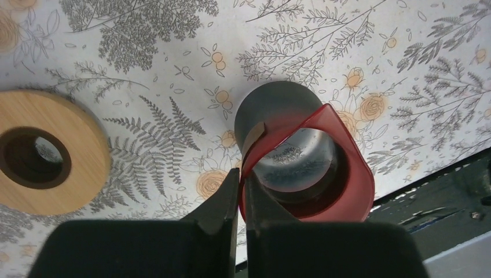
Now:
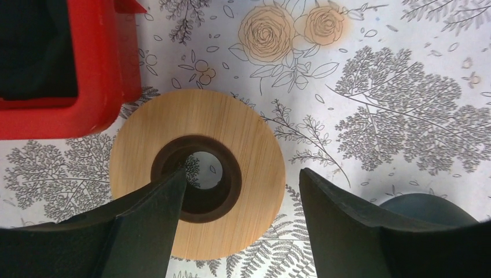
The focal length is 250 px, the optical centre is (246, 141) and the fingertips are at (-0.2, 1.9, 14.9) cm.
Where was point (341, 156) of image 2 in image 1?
[123, 73]
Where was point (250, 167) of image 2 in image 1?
[53, 128]
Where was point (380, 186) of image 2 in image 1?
[167, 72]
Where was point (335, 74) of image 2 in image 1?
[62, 19]
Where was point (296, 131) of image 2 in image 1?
[79, 79]
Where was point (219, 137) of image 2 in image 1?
[16, 124]
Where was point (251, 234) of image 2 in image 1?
[98, 166]
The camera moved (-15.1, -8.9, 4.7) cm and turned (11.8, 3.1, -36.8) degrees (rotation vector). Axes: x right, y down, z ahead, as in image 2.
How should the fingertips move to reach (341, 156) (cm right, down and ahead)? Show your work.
Same point in image 1: (123, 73)
Lens distortion: small
With the camera's turn undone = (123, 73) rotated by (-11.8, -3.1, 36.8) degrees = (163, 61)
Parallax in x = 163 - 341 = -178 px
Pixels from centre = 163 - 246 = -83 px
Depth = (focal length * move right - pixels from centre * move ahead) / parallax = (250 * (-15.1) - (-83) * 4.7) / (-178) = (-3775 - (-390.1)) / (-178) = -3384.9 / (-178) = 19.0 cm
Right of the camera = (x - centre x) * depth / focal length = (341 - 246) * 19.0 / 250 = 7.2 cm
Down from the camera = (y - centre y) * depth / focal length = (156 - 141) * 19.0 / 250 = 1.1 cm
From the fingertips = (right, down, depth) - fingertips = (7.2, 1.1, 19.0) - (-0.2, 1.9, 14.9) = (7.4, -0.8, 4.1) cm
Between the fingers? no
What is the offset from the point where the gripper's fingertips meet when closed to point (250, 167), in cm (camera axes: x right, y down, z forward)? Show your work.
Same point in image 1: (53, 128)
Lens distortion: small
With the camera's turn undone = (53, 128) rotated by (-11.8, -3.1, 36.8) degrees = (71, 59)
Parallax in x = 71 - 250 = -179 px
Pixels from centre = 71 - 246 = -175 px
Depth = (focal length * move right - pixels from centre * move ahead) / parallax = (250 * (-15.1) - (-175) * 4.7) / (-179) = (-3775 - (-822.5)) / (-179) = -2952.5 / (-179) = 16.5 cm
Right of the camera = (x - centre x) * depth / focal length = (250 - 246) * 16.5 / 250 = 0.3 cm
Down from the camera = (y - centre y) * depth / focal length = (167 - 141) * 16.5 / 250 = 1.7 cm
From the fingertips = (right, down, depth) - fingertips = (0.3, 1.7, 16.5) - (-0.2, 1.9, 14.9) = (0.5, -0.2, 1.6) cm
Between the fingers? maybe
